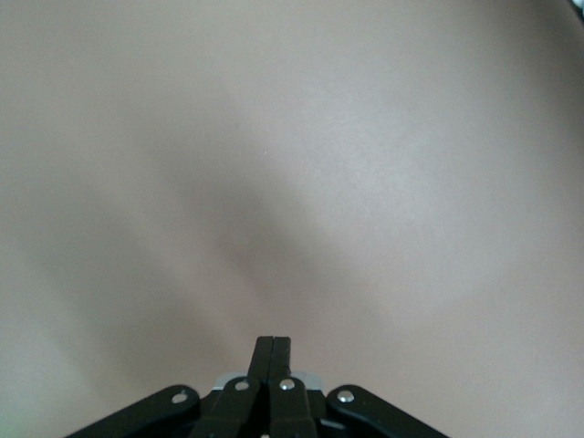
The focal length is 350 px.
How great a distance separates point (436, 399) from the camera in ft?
1.340

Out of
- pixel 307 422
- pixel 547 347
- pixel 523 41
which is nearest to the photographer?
pixel 307 422

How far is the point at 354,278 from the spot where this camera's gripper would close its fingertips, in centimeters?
24.3

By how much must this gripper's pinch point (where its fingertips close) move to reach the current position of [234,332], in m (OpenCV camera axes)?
(-0.061, 0.066, 0.250)

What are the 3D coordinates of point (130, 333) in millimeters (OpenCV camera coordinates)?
(-199, 133, 424)

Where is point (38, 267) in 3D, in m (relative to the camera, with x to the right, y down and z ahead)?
(-0.306, 0.054, 0.419)

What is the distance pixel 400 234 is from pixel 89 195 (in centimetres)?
35.4

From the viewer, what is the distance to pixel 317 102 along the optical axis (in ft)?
1.220

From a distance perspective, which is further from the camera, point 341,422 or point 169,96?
point 169,96

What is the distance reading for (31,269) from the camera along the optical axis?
42.0cm

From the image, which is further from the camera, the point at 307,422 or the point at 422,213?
the point at 422,213

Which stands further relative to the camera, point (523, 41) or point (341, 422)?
point (523, 41)

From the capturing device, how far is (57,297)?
0.424 meters

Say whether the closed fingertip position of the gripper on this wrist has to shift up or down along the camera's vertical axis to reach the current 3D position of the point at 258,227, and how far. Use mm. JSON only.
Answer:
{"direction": "up", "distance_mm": 57}

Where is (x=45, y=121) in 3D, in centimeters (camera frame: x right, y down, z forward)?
(-28.2, -11.4, 39.6)

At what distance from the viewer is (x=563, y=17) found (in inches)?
13.48

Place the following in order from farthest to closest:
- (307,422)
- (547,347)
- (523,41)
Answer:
(547,347) → (523,41) → (307,422)

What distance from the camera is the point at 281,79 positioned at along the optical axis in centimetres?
37.1

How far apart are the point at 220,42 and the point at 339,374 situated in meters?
0.393

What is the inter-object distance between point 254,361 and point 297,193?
26.5 centimetres

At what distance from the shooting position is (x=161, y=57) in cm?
37.7

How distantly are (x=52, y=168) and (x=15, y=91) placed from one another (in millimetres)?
92

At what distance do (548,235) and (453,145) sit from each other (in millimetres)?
141

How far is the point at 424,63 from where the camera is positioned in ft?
1.176

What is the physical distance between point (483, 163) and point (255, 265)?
267mm

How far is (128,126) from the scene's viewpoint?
1.280ft

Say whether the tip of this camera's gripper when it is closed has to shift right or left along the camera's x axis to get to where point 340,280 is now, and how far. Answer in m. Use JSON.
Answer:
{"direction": "right", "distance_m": 0.062}
